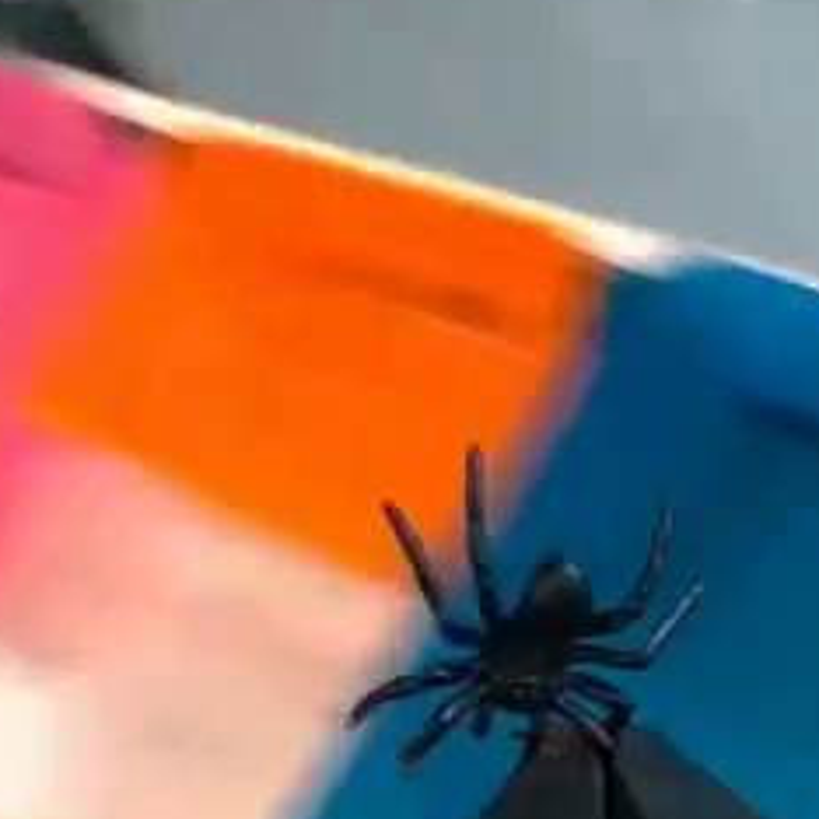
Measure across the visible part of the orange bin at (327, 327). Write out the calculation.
Real span ≈ 11.5 cm
Edges: (241, 512), (399, 180)
Span in pixels = sqrt((399 - 241)^2 + (512 - 180)^2) = 368 px
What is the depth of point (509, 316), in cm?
36.2
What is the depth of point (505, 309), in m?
0.361
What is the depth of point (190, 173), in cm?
37.5
